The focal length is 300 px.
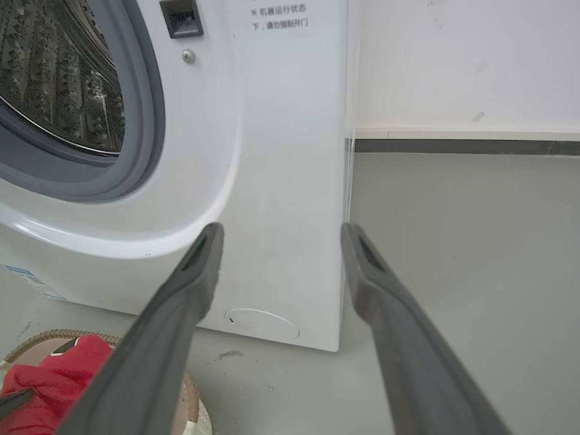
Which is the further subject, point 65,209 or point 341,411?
point 341,411

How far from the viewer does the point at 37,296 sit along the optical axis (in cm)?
63.3

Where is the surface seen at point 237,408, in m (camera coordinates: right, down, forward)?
(-0.081, 0.292, 0.451)

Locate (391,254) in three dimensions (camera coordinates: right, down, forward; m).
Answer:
(0.207, 0.075, 0.620)

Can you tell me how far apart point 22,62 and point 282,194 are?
55.9 cm

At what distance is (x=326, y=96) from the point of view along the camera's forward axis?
0.575 feet

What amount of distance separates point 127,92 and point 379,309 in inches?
9.11

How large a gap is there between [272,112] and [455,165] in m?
0.74

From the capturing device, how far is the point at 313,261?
0.30m

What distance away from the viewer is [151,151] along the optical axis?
257mm

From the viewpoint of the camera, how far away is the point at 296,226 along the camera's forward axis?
26.5cm

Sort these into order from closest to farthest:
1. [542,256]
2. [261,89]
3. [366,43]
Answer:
[261,89] < [542,256] < [366,43]

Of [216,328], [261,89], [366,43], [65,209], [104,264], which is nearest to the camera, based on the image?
[261,89]

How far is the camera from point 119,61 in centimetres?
19.9

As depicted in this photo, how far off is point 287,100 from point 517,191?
2.418ft

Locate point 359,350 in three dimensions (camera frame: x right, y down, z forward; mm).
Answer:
(112, 218, 494)

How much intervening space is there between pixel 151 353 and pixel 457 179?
82.7 cm

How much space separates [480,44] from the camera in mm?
632

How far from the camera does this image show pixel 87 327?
1.853 ft

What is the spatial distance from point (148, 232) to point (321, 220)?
222mm

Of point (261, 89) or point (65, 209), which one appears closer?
point (261, 89)

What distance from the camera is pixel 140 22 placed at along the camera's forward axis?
184 millimetres

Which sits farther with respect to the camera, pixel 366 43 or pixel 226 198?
pixel 366 43
